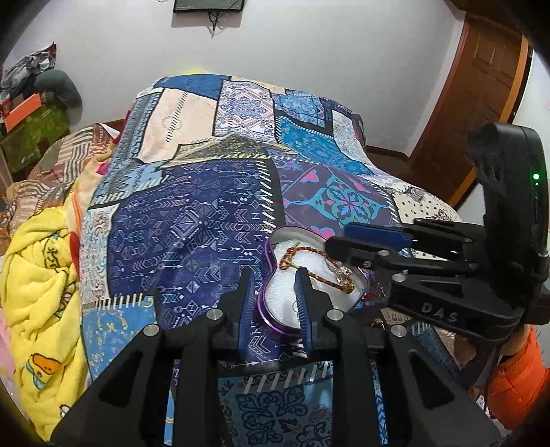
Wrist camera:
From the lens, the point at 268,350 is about fourteen centimetres away.
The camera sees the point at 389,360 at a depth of five centimetres.
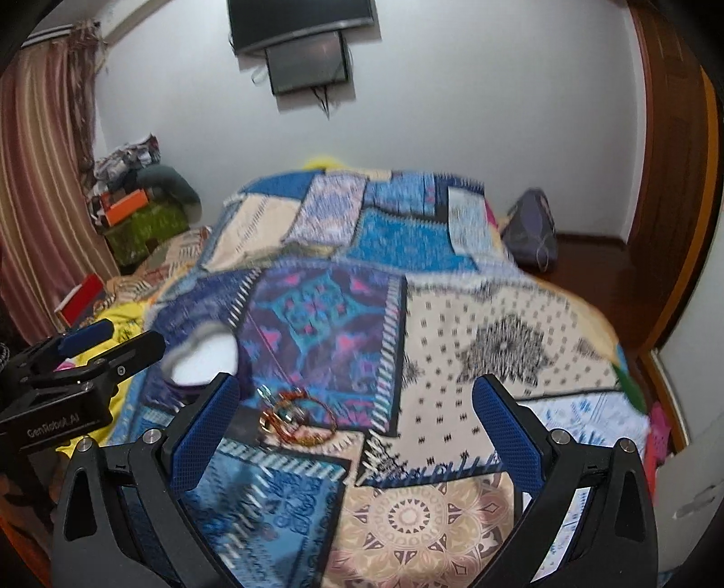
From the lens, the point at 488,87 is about ninety-nine centimetres away.
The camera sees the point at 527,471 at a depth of six centimetres.
